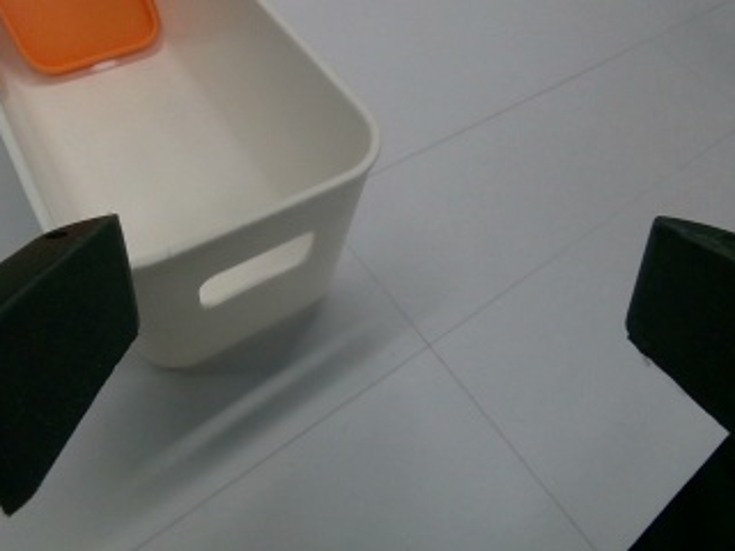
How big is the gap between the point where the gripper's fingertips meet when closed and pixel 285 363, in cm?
11.7

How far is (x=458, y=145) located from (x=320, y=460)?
0.627 ft

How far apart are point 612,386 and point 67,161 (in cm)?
28.2

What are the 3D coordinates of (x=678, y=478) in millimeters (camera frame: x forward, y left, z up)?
(215, -132, -86)

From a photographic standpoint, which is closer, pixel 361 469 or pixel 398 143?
pixel 361 469

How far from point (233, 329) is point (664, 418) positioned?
0.194 meters

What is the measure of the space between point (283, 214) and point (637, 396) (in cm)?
18.8

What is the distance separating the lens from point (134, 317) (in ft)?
0.292

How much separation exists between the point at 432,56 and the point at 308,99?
18.0 centimetres

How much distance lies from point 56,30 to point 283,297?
20.4 centimetres

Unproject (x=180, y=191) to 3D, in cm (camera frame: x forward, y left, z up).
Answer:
(24.3, 9.3, 4.2)

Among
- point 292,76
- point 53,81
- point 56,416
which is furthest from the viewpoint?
point 53,81

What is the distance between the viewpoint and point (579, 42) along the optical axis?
1.194ft

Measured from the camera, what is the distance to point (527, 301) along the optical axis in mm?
247

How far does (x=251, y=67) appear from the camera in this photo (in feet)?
0.707

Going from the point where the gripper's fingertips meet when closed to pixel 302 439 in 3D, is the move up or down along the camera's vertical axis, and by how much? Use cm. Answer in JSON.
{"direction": "down", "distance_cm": 7.0}

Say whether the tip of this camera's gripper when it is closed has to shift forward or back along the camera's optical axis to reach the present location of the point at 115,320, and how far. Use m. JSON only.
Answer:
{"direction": "back", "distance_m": 0.025}

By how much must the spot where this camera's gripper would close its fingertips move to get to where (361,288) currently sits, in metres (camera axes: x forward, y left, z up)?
(0.128, 0.004, -0.010)

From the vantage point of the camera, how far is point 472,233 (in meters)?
0.262

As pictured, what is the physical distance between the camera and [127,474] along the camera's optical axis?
179mm

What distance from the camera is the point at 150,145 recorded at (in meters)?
0.254

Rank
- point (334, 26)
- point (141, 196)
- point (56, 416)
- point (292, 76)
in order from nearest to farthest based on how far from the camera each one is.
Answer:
point (56, 416), point (292, 76), point (141, 196), point (334, 26)

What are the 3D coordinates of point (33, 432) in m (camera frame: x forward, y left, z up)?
(0.063, 0.043, -0.020)

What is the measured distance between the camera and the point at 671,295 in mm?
83

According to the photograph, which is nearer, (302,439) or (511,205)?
(302,439)

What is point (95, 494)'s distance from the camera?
0.571ft

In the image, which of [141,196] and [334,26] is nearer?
[141,196]
